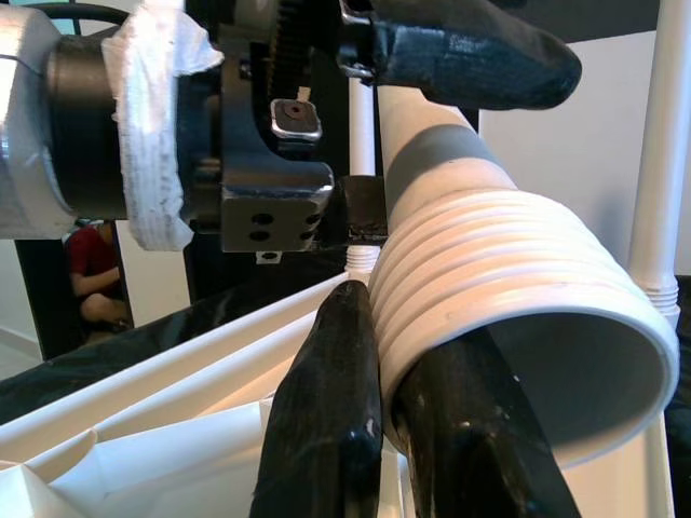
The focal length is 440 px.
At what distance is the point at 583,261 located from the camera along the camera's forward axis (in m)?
0.065

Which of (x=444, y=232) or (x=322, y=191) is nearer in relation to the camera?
(x=444, y=232)

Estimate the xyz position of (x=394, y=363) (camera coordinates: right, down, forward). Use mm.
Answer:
(7, 16, 65)

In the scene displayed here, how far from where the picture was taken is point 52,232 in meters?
0.108

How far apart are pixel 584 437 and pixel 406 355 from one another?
1.63 inches

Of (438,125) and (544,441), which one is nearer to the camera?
(544,441)

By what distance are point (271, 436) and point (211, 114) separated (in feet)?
0.245

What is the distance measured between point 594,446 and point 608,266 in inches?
1.32

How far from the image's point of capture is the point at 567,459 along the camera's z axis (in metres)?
0.079

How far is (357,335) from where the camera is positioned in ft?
0.219

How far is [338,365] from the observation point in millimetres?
62

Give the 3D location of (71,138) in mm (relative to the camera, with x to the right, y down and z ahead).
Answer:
(-63, -26, 101)

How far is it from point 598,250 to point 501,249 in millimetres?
18

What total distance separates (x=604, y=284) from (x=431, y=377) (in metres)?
0.028

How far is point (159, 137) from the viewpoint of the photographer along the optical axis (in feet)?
0.314

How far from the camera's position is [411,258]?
0.073m

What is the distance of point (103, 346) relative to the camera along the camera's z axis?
445 mm

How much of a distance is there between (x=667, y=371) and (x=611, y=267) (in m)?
0.018

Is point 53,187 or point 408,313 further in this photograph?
point 53,187

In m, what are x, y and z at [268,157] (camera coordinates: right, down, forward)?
(-0.018, -0.022, 0.103)

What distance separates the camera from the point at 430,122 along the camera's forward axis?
0.422 ft
